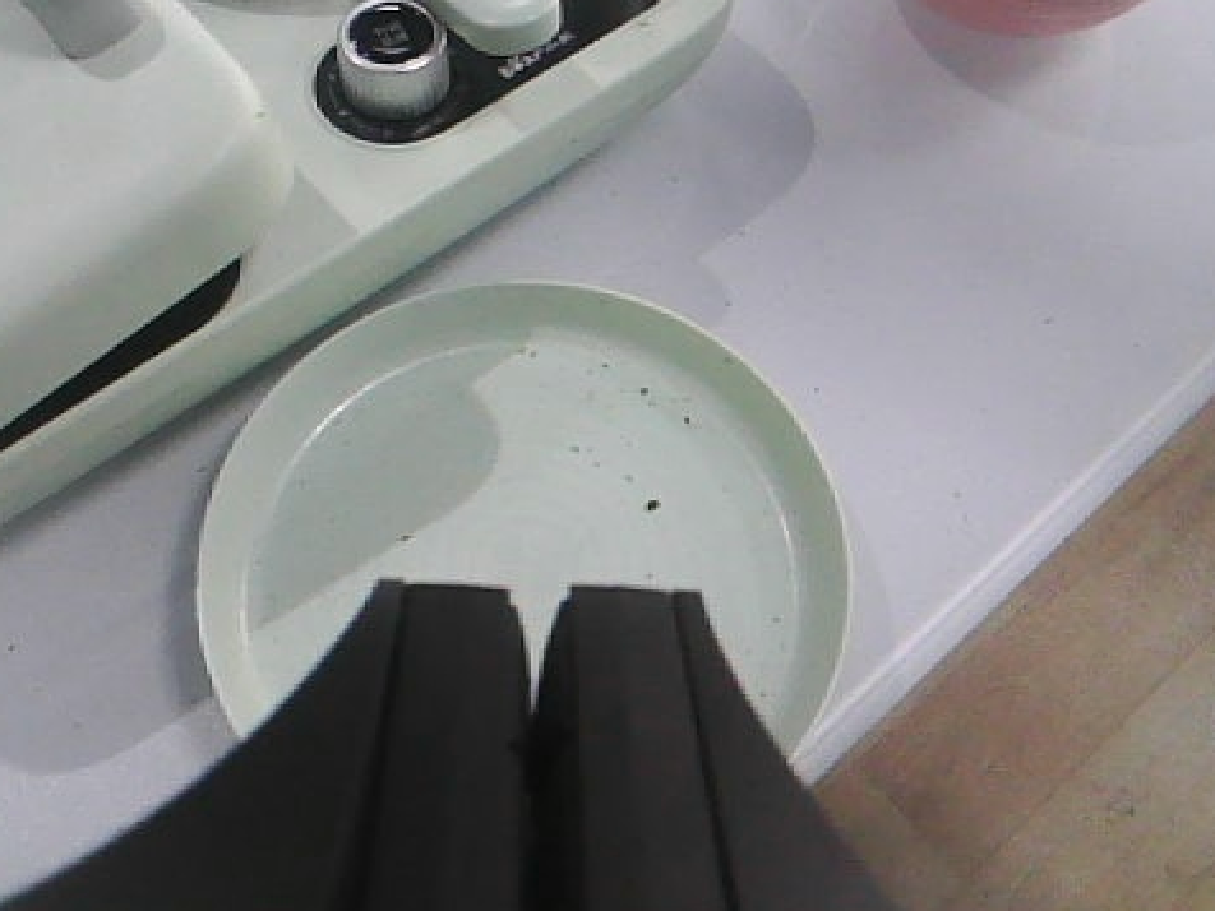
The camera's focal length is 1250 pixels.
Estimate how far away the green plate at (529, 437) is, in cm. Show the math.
Physical span ≈ 18.5 cm
Edge pixels: (209, 501), (842, 522)
Apparent span = √((842 − 209)² + (522 − 501)²) = 633 px
Distance = focal length × physical span ÷ apparent span = 1250 × 18.5 ÷ 633 = 36.5 cm
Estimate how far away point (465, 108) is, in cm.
38.9
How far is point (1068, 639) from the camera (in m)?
1.177
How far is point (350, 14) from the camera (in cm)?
38.2
